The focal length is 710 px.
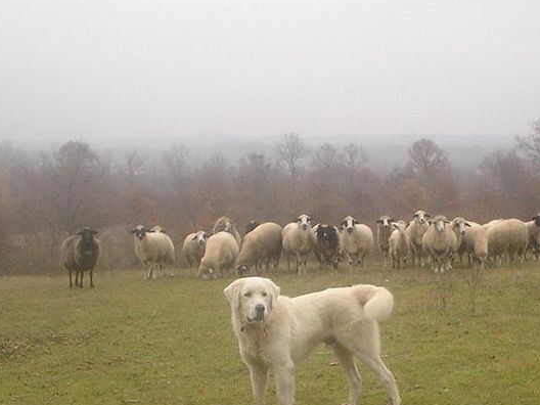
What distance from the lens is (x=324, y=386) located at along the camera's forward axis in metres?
9.56

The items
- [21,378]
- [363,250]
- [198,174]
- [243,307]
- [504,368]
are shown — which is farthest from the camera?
[198,174]

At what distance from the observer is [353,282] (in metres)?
19.9

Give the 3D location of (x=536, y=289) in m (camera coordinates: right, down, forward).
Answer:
(6.07, 1.99, 15.79)

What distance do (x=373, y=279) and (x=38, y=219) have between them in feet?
101

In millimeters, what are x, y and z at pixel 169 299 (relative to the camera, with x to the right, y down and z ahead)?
(-2803, 2698, 19792)

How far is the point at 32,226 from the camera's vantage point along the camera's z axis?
44.9 meters

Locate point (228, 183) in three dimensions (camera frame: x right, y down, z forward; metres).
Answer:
(-3.47, -1.57, 59.91)

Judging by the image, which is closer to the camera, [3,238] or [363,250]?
[363,250]

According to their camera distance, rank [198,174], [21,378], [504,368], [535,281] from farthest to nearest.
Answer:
[198,174]
[535,281]
[21,378]
[504,368]

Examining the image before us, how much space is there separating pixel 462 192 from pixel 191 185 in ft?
74.8

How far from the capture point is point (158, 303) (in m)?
19.1

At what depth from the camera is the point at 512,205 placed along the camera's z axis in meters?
49.2

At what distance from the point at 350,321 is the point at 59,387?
201 inches

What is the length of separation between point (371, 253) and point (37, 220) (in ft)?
77.7

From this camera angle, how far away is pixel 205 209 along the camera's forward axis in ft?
167

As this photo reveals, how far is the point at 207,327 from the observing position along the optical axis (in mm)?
14579

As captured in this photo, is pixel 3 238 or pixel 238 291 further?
pixel 3 238

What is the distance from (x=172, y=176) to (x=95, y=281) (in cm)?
4202

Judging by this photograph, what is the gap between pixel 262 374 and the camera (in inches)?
313

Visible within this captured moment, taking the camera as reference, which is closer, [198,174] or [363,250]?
[363,250]

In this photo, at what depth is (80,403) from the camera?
379 inches

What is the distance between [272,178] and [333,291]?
5379 centimetres
